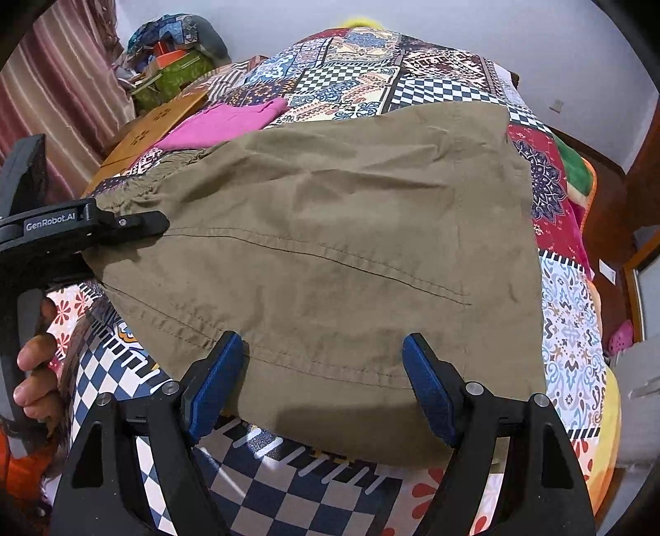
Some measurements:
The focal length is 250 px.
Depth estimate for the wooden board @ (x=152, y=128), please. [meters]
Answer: 0.602 m
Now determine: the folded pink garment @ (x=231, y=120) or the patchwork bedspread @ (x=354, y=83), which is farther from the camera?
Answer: The folded pink garment
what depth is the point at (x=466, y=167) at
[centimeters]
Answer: 17.4 cm
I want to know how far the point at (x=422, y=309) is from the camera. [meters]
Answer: 0.125 m
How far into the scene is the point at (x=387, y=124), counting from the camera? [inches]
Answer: 8.2 in
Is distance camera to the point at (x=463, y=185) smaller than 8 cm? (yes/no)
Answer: No
